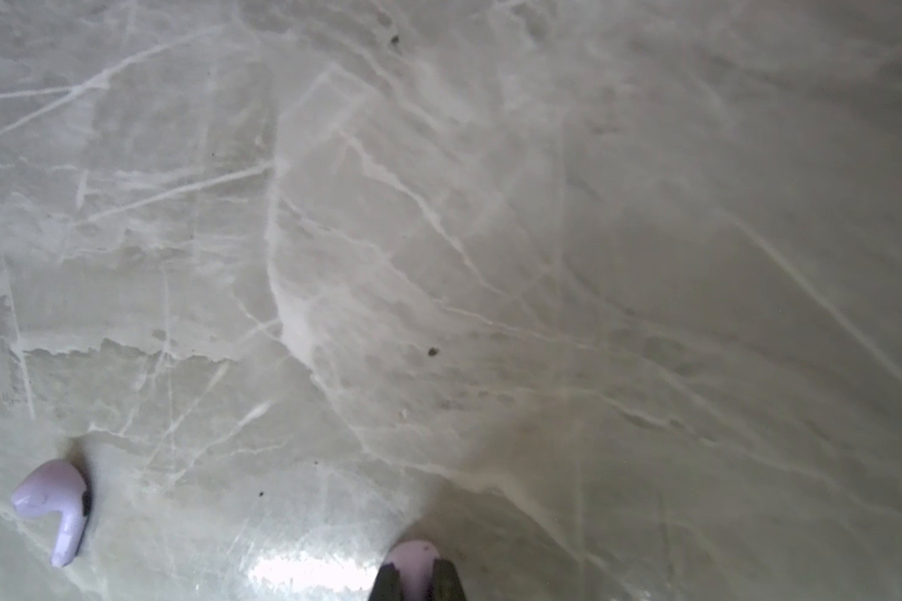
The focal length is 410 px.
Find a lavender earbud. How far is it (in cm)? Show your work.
Position in the image: (52, 488)
Endpoints: (33, 471), (80, 540)
Size in the image = sqrt((80 - 33)^2 + (540 - 471)^2) = 83 px
Actual size: about 2.6 cm
Depth = focal length * actual size / size in the image = 410 * 2.6 / 83 = 12.8 cm
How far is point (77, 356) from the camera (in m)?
0.129
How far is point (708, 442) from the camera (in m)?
0.093
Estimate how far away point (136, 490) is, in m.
0.127
